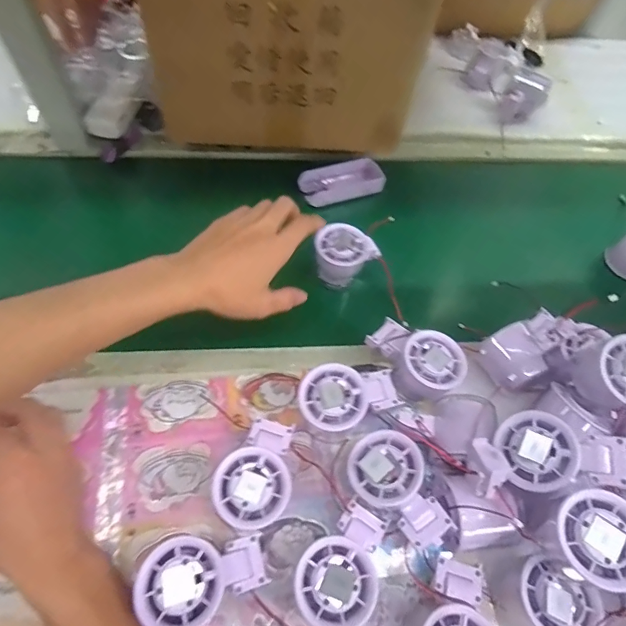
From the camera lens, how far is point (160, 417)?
0.397 meters

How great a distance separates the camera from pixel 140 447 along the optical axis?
0.383 meters

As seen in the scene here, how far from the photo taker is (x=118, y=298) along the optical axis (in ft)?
0.955

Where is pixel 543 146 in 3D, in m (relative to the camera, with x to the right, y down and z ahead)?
(0.352, -0.254, 0.657)

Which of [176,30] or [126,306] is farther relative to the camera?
[176,30]

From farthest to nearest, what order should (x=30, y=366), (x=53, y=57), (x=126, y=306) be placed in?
(x=53, y=57)
(x=126, y=306)
(x=30, y=366)

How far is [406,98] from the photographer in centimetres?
52.8

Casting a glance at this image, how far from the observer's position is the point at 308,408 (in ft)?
1.193

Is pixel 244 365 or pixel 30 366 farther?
pixel 244 365

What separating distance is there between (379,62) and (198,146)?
25.7 centimetres

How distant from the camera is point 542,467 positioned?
32.0cm

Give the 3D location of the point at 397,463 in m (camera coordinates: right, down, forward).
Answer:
(0.067, 0.119, 0.339)

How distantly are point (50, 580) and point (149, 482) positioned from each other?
0.091 meters

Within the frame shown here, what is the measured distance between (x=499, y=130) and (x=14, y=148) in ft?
2.245

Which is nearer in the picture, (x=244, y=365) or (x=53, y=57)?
(x=244, y=365)

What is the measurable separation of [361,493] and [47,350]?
0.797 ft

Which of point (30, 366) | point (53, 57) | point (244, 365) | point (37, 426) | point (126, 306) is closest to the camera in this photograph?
point (30, 366)

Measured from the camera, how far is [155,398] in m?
0.404

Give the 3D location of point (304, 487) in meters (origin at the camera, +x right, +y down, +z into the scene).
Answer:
(-0.007, 0.155, 0.381)

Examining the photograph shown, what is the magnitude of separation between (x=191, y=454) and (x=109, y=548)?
9.2 centimetres

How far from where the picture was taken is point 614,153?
0.658 meters

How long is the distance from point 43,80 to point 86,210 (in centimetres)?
18.6

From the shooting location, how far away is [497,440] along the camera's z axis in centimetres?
34.7
